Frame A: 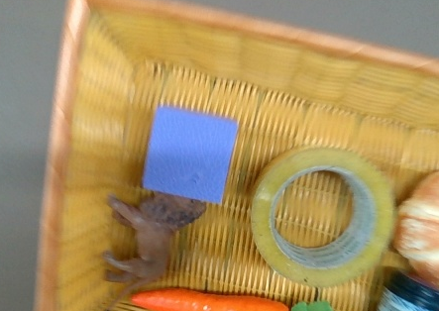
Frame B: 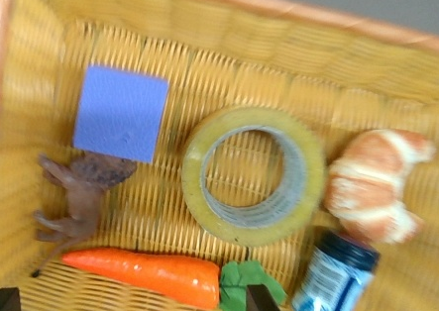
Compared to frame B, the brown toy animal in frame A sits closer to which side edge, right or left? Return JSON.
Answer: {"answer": "right"}
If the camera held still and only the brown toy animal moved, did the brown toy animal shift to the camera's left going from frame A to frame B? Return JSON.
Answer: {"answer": "yes"}
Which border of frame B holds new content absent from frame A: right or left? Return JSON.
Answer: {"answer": "right"}
